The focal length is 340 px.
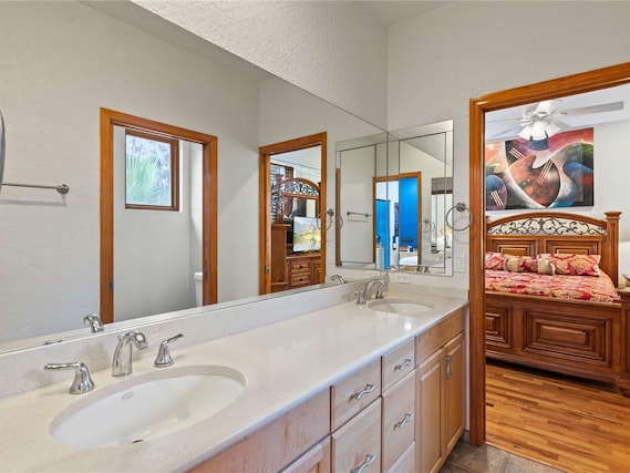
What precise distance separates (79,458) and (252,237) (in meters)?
1.05

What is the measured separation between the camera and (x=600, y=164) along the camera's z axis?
4.43 m

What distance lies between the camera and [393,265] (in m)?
2.48

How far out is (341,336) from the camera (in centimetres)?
139

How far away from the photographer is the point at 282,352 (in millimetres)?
1196

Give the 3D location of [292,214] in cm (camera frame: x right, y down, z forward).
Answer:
(-11, -12, 178)

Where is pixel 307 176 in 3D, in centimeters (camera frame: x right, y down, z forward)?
(-4, -33, 187)

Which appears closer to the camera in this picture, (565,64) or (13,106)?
(13,106)

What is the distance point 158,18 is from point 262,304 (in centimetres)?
116

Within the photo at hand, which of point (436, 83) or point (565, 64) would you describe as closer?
point (565, 64)

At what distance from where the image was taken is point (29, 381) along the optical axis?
35.9 inches

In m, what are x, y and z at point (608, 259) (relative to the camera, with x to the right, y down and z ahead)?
(3.76, 0.30, 4.22)

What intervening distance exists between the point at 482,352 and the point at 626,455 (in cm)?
98

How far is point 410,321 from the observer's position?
1604 mm

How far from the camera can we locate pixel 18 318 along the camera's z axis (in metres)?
0.93

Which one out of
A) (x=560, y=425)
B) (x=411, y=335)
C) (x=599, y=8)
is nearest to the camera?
(x=411, y=335)

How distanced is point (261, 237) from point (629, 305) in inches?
119

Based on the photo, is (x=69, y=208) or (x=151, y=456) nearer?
(x=151, y=456)

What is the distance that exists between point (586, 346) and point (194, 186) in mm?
3395

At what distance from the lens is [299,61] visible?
5.80ft

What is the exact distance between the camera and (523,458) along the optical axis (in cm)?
193

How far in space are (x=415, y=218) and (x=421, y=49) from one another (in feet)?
3.86

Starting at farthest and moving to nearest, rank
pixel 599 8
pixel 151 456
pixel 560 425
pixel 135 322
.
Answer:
pixel 560 425
pixel 599 8
pixel 135 322
pixel 151 456
